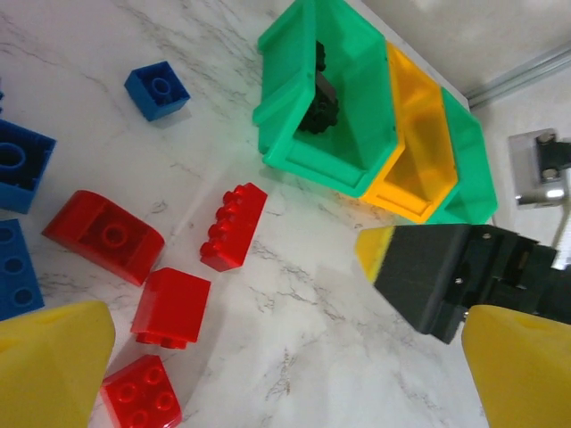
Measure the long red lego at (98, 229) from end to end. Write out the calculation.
Actual size ~ 6.1 cm
Opposite edges: (61, 209), (156, 261)
Size in pixels = sqrt((156 - 61)**2 + (261 - 209)**2) = 108 px
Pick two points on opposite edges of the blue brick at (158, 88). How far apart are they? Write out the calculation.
Actual size ~ 3.6 cm
Opposite edges: (136, 103), (176, 76)
Size in pixels = sqrt((176 - 136)**2 + (103 - 76)**2) = 48 px
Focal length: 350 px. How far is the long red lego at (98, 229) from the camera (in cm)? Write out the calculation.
Depth = focal length * actual size / size in pixels = 350 * 6.1 / 108 = 19.8 cm
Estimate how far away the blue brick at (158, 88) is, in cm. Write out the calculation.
Depth = focal length * actual size / size in pixels = 350 * 3.6 / 48 = 26.2 cm
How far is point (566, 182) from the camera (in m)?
0.177
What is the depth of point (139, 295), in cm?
22.4
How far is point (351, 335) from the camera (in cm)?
33.8
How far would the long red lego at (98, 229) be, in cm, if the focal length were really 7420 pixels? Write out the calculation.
Depth = focal length * actual size / size in pixels = 7420 * 6.1 / 108 = 419.1 cm
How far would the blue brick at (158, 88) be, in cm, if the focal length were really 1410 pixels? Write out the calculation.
Depth = focal length * actual size / size in pixels = 1410 * 3.6 / 48 = 105.8 cm
